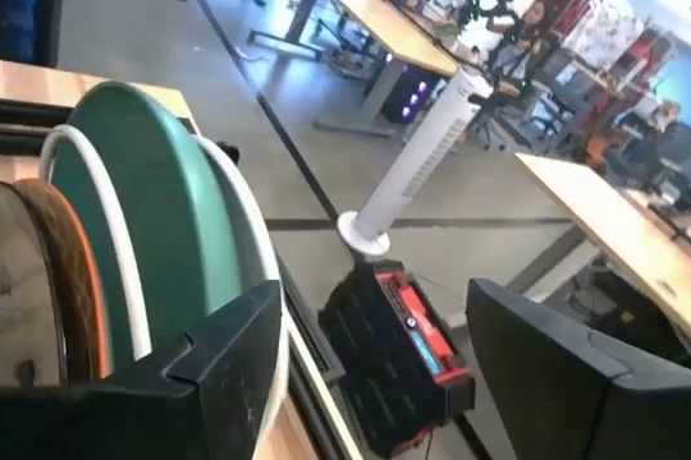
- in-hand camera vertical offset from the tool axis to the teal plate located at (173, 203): up 0.2 inches
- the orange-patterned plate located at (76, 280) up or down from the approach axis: down
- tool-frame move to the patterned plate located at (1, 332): left 7.4 inches; down 2.7 inches; forward 3.2 inches
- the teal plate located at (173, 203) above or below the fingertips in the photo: above
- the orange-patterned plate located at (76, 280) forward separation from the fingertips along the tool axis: 2.2 inches
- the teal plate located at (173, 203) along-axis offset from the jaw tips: 2.5 inches
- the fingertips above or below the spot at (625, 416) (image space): above
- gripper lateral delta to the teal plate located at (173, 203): left 3.2 inches
